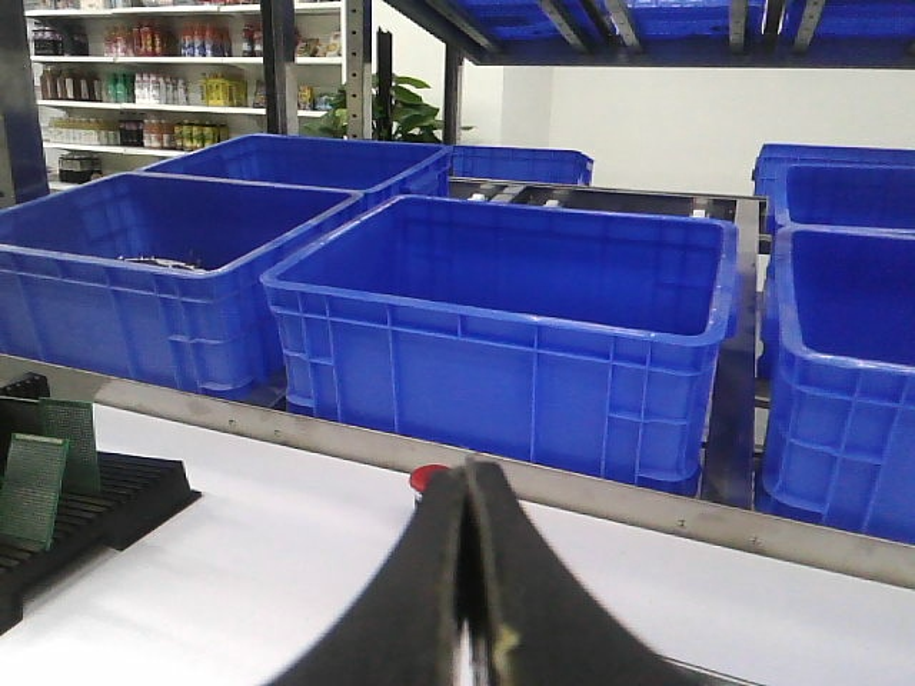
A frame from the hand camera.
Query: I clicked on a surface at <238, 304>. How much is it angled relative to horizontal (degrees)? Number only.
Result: 84
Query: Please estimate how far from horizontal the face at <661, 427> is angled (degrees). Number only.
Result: 78
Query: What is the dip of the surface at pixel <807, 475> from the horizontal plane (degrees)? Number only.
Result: 81
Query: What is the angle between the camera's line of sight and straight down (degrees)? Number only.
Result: 70
